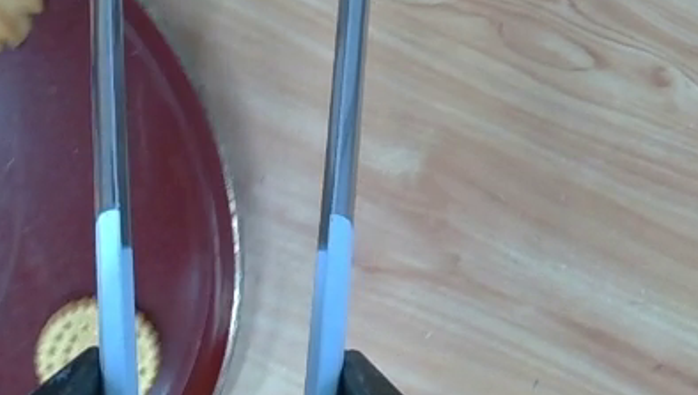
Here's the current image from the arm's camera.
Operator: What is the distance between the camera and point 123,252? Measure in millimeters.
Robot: 127 mm.
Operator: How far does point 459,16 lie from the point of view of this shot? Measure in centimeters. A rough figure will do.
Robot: 32 cm.
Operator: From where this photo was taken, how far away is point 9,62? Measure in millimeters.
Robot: 281 mm.
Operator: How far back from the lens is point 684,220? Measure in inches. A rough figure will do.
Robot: 14 in.
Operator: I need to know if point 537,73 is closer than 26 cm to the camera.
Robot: No.
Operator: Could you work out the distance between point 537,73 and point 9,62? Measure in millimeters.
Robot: 212 mm.
